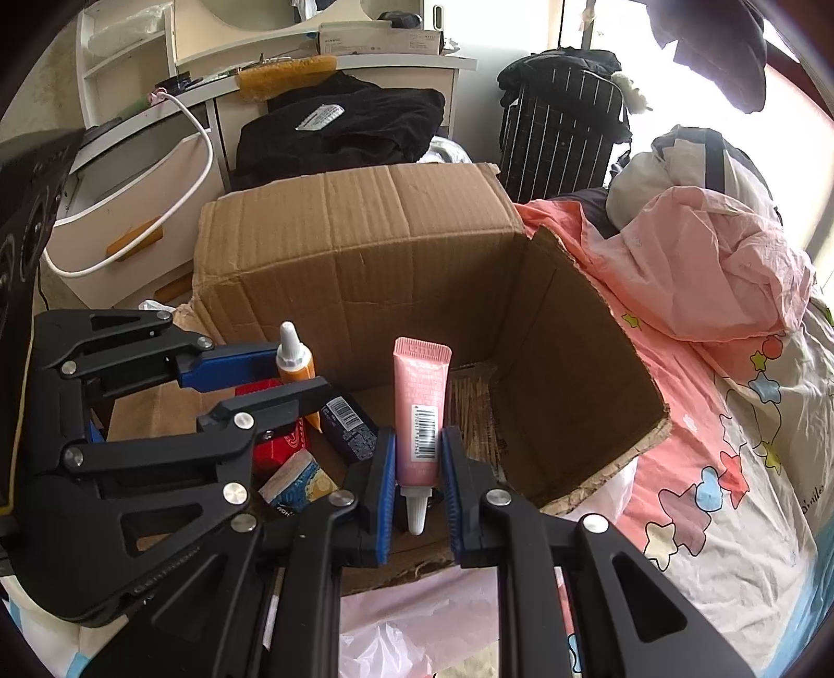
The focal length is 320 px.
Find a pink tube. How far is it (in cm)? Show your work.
Pixel: (421, 363)
Opposite edges: (406, 501), (423, 341)
Size in pixels = sqrt((423 - 406)^2 + (501 - 341)^2) = 161 px
Physical size: about 6.5 cm
Distance = focal length * physical size / size in pixels = 320 * 6.5 / 161 = 12.9 cm
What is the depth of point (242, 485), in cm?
7.8
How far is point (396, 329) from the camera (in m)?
0.247
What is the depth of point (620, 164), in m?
0.619
